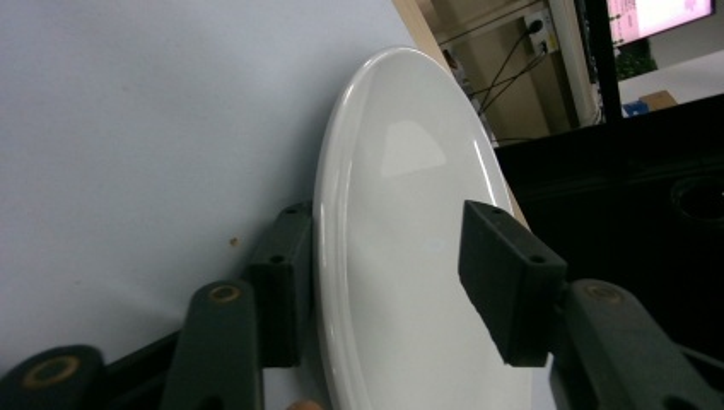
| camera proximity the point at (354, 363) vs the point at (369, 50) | The point at (354, 363). |
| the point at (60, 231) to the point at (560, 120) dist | 162 cm. |
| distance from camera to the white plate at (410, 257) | 16 cm. |
